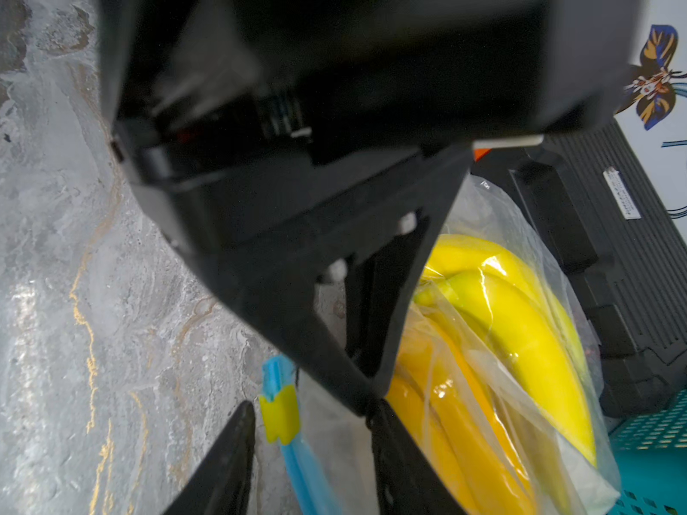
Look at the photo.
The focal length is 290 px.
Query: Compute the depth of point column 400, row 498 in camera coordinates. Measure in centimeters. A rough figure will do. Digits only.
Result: 7
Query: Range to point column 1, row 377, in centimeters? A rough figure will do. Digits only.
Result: 13
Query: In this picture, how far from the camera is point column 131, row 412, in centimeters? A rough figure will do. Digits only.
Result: 16
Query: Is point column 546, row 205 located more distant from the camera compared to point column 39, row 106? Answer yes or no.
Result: Yes
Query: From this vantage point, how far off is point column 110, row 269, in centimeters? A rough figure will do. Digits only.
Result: 17
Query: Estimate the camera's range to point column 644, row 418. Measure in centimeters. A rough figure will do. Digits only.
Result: 36
